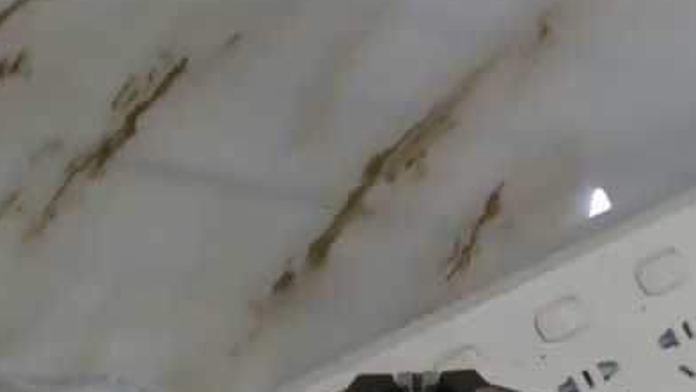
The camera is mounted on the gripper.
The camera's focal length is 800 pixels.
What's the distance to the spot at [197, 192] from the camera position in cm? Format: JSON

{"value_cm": 32.3}

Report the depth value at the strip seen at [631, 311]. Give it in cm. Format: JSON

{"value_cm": 29.5}

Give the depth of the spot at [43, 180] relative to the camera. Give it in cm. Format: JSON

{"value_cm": 32.4}

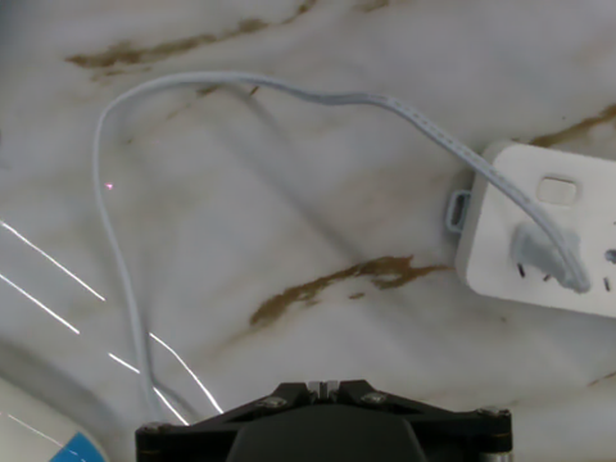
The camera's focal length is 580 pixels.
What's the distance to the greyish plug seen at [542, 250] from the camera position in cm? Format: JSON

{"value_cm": 26.5}

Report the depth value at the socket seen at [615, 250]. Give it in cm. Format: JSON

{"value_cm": 26.8}

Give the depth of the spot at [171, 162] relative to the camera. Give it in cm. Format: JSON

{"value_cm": 29.4}

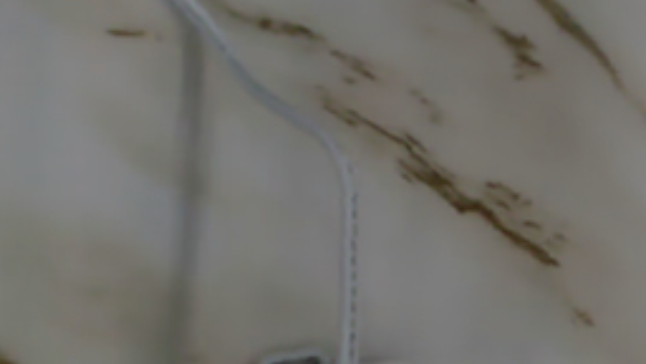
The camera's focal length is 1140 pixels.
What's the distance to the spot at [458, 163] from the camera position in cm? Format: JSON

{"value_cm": 35.2}

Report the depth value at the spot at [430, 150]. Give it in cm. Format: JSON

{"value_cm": 35.3}

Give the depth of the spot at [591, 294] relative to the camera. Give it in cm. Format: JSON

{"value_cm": 34.8}

